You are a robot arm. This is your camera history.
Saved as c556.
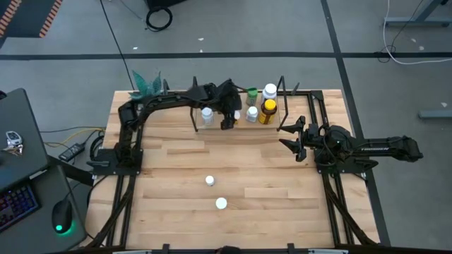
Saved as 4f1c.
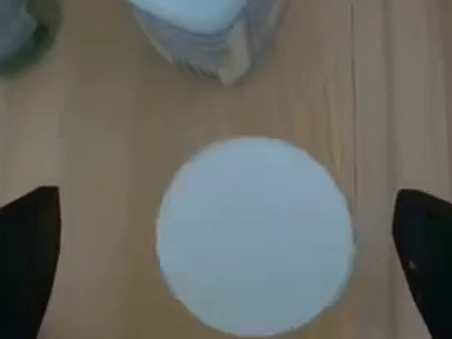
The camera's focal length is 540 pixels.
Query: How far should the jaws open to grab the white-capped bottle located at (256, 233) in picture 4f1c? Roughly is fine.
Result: 4 centimeters
